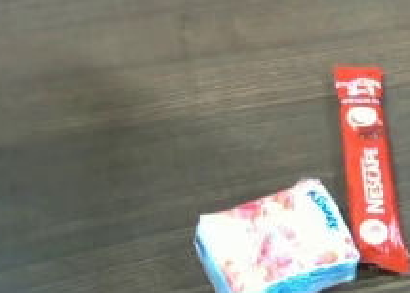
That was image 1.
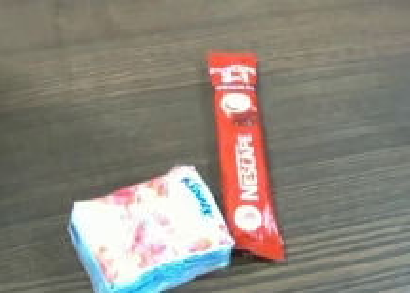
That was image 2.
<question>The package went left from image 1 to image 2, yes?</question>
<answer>yes</answer>
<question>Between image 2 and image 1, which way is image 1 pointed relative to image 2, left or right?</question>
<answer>left</answer>
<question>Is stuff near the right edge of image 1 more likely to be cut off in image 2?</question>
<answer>no</answer>
